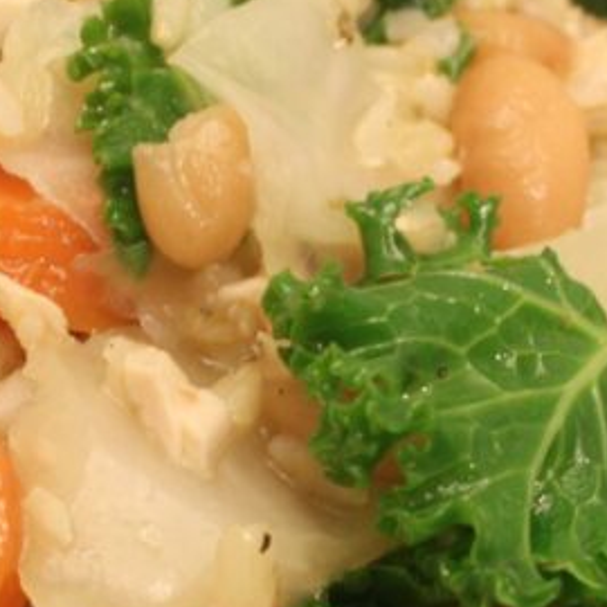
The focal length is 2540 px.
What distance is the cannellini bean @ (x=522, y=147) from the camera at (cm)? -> 23.0 centimetres
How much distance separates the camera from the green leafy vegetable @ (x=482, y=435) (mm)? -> 202 millimetres
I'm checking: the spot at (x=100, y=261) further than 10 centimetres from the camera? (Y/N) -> Y
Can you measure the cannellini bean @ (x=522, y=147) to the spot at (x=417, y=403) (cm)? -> 4.0 centimetres
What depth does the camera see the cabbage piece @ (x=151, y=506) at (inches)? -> 8.1 inches
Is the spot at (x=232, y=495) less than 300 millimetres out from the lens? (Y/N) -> Y
